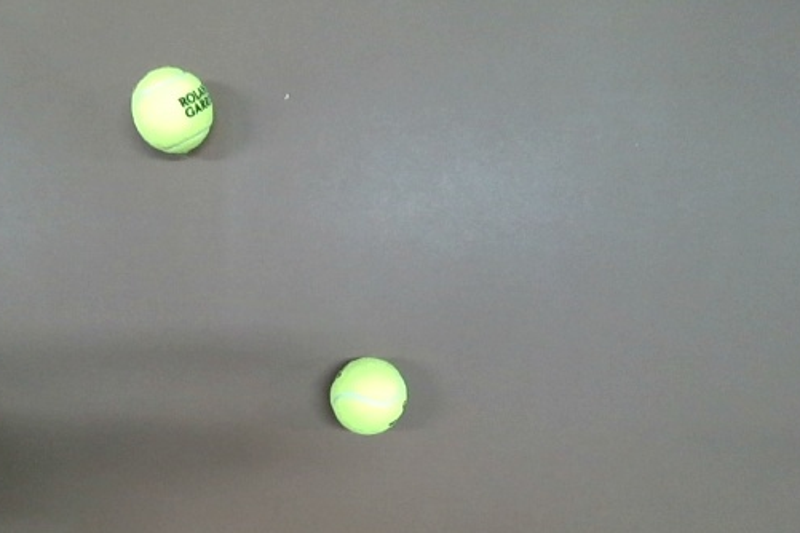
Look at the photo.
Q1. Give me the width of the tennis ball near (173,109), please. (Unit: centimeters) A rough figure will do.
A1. 7 cm

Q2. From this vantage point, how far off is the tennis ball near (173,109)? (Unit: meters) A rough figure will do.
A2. 0.50 m

